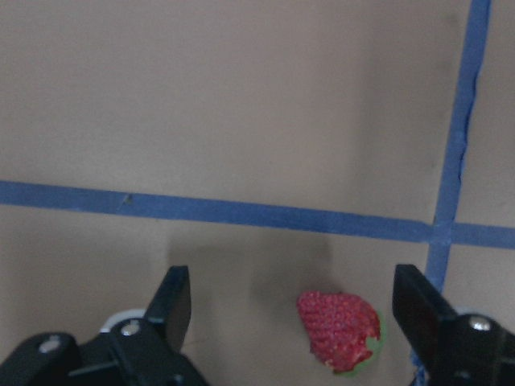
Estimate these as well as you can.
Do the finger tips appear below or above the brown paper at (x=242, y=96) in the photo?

below

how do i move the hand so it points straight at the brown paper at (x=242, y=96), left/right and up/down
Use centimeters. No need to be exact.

2 centimeters left / 8 centimeters up

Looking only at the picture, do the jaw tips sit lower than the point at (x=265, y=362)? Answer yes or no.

no

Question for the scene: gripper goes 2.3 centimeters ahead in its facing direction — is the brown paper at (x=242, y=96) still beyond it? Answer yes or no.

no

